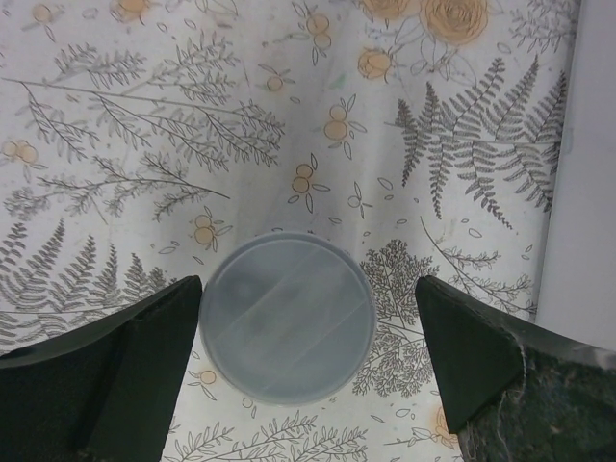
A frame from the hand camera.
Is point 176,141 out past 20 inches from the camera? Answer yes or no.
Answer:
No
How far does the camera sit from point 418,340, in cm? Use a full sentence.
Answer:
Seen from the camera, point 418,340 lies at a depth of 22 centimeters.
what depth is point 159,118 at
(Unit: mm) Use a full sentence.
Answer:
Measured from the camera, point 159,118 is 208 millimeters away.
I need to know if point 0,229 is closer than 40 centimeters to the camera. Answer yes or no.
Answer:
Yes
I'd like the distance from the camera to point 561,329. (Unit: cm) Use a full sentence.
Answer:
Looking through the camera, point 561,329 is about 20 centimeters away.
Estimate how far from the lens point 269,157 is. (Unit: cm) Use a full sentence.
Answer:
Point 269,157 is at a depth of 21 centimeters.
